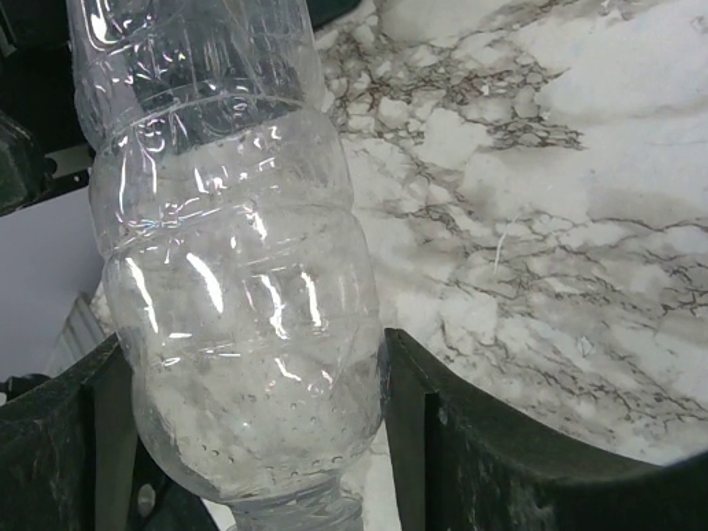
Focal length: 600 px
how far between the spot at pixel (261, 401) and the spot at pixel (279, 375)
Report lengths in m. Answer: 0.006 m
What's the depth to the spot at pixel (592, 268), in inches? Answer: 13.3 in
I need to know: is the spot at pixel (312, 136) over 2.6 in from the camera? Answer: Yes
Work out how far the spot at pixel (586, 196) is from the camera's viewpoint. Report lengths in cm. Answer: 35.2 cm
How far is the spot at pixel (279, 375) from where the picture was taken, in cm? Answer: 11.5 cm
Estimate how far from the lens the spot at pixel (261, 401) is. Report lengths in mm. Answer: 114 mm
